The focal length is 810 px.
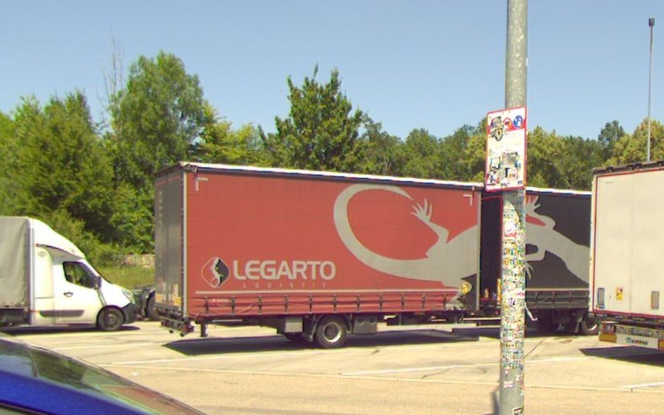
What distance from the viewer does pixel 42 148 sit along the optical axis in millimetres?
38906

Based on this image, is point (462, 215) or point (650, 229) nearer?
point (650, 229)

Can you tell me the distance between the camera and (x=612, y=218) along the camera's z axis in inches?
662

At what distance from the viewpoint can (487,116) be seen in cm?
666

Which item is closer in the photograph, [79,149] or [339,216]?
[339,216]

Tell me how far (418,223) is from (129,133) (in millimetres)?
25831

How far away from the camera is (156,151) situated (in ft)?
137

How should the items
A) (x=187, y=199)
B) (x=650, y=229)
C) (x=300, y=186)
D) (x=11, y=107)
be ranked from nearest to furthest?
(x=650, y=229)
(x=187, y=199)
(x=300, y=186)
(x=11, y=107)

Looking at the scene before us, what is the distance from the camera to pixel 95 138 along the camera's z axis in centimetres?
4669

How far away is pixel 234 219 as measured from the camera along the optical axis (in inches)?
717

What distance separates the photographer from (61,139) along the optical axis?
3876 cm

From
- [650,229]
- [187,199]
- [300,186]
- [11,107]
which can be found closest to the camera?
[650,229]

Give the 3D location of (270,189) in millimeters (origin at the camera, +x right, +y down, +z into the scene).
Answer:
(-1336, -354, 18610)

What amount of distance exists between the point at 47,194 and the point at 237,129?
10.9 m

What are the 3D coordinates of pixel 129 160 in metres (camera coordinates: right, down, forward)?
(-10.18, -2.20, 42.59)

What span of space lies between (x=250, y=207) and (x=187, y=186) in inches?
56.5

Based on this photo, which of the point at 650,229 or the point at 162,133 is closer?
the point at 650,229

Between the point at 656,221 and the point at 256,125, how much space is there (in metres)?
33.1

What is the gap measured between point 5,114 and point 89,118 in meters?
4.69

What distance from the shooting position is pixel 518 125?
6.42m

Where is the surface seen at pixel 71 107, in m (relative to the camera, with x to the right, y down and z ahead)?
(-14.21, -5.11, 46.99)

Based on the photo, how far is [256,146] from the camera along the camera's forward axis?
46.3m

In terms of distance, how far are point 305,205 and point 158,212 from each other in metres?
3.29
